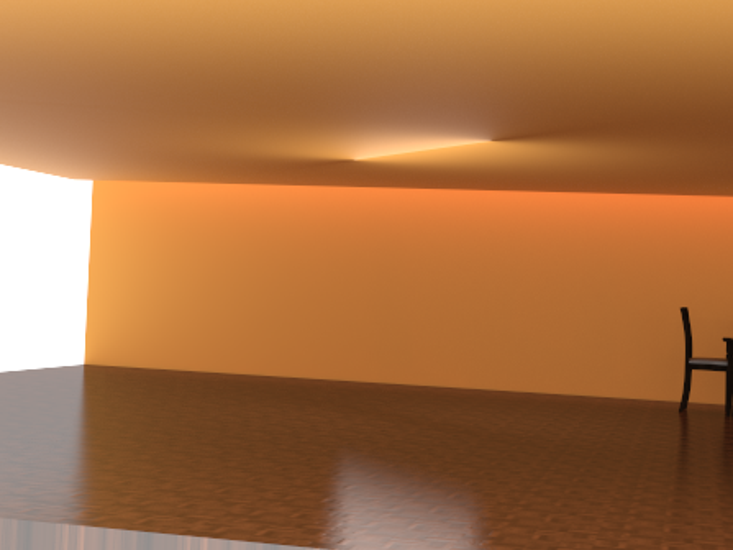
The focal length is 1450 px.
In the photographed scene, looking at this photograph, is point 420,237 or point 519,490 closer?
point 519,490

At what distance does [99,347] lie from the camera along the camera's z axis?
1363 cm

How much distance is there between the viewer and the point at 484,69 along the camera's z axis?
232 inches

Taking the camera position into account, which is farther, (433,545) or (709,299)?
(709,299)

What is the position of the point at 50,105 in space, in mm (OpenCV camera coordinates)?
(-1688, -901, 7675)

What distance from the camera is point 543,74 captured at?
5972 millimetres

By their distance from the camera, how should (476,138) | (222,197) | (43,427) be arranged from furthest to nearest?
(222,197)
(476,138)
(43,427)

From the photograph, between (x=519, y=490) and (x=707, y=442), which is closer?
(x=519, y=490)

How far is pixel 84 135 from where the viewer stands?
9.17 meters

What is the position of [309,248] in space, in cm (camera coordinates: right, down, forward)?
(-52, -24, 1320)

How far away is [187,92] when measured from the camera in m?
6.94

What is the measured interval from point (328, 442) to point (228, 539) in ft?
10.2

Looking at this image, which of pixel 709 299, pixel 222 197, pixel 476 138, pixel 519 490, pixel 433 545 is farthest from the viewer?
pixel 222 197

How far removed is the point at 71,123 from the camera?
852 cm

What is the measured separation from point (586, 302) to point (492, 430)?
4047mm

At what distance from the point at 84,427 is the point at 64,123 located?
190 cm

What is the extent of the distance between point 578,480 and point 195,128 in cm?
327

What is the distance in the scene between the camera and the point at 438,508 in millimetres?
5490

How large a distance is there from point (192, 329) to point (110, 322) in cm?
82

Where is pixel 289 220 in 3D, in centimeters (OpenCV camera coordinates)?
(-70, -49, 1325)

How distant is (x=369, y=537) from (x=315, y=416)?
4.50m

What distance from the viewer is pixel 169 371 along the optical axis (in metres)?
13.1

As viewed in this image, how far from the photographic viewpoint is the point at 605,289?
1262cm
